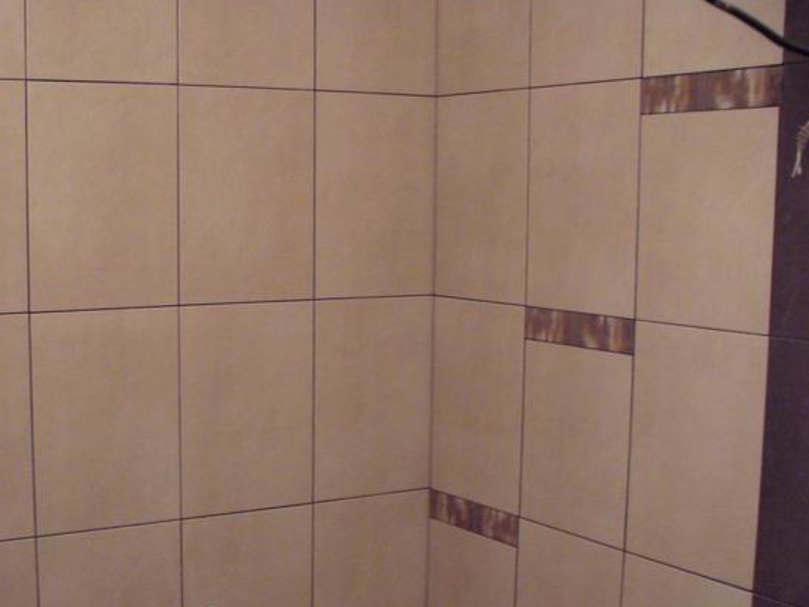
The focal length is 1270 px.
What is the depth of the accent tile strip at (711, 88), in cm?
174.9
